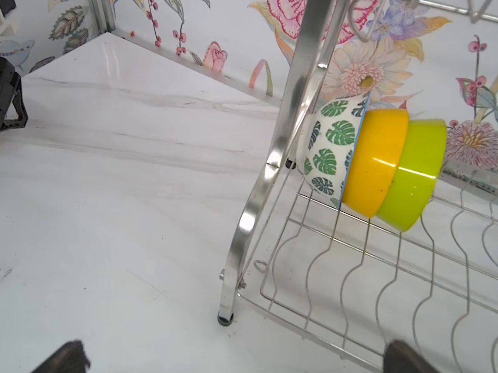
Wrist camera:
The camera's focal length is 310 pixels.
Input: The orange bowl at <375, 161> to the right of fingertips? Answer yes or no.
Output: yes
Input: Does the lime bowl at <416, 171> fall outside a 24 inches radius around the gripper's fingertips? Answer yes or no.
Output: no
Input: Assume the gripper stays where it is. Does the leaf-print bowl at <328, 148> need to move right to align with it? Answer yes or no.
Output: no
